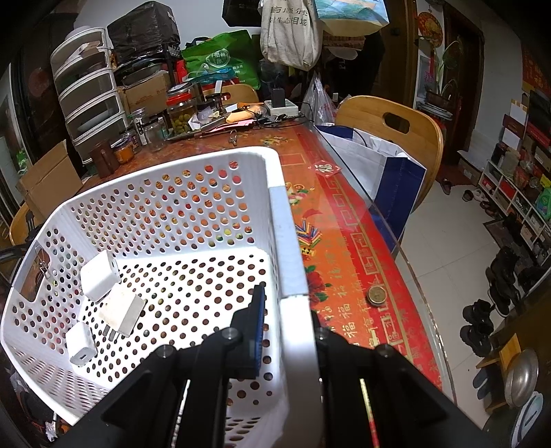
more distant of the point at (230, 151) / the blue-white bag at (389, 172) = the blue-white bag at (389, 172)
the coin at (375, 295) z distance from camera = 7.8 inches
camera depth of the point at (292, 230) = 3.9 inches
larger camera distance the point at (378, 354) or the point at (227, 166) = the point at (227, 166)
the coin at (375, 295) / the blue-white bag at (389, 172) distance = 14.9 inches
